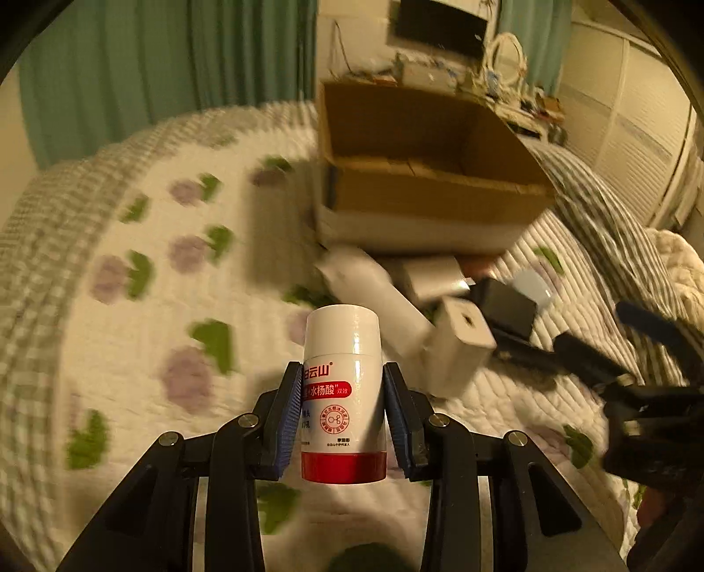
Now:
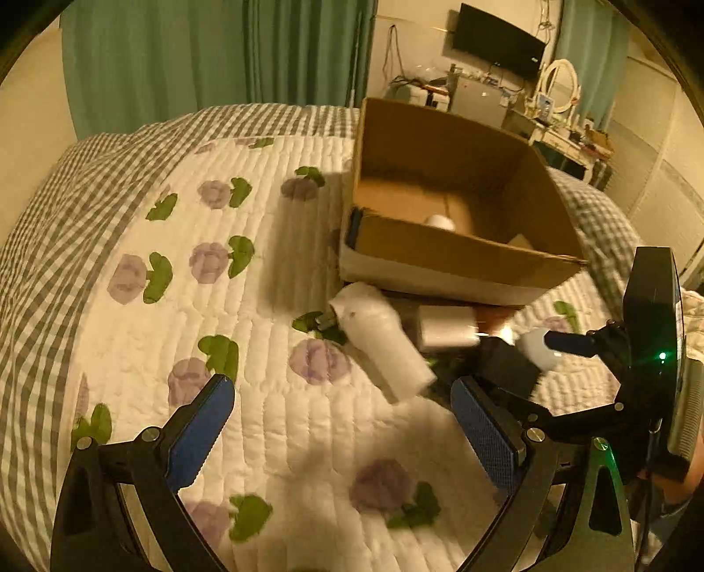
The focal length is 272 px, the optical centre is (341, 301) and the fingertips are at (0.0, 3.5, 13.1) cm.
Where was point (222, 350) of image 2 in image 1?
[215, 335]
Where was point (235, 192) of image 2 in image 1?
[204, 187]
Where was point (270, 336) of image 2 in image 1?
[261, 313]
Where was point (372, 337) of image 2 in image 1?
[365, 296]
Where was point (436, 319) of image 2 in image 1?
[423, 272]
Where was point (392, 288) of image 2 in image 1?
[376, 248]
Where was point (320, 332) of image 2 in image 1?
[311, 302]
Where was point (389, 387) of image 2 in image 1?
[388, 343]
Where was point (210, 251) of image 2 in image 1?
[188, 243]
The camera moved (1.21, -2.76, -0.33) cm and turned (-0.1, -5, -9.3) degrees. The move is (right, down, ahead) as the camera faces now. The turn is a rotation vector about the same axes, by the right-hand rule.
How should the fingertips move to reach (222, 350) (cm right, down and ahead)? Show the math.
Match in image 1: (215, 335)
Lens distortion: too large to triangulate
Depth ≈ 18.6 cm
Right of the camera ≈ -8.9 cm
Down from the camera ≈ 3.7 cm
Offset = (right, down, depth) - fingertips = (-8.9, 3.7, 18.6) - (0.0, 3.5, 13.1) = (-8.9, 0.2, 5.5) cm
Between the fingers? no
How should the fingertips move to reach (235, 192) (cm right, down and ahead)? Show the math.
Match in image 1: (204, 187)
Lens distortion: too large to triangulate
Depth ≈ 28.0 cm
Right of the camera ≈ -12.4 cm
Down from the camera ≈ -12.7 cm
Offset = (right, down, depth) - fingertips = (-12.4, -12.7, 28.0) - (0.0, 3.5, 13.1) = (-12.4, -16.2, 14.9) cm
Between the fingers? no
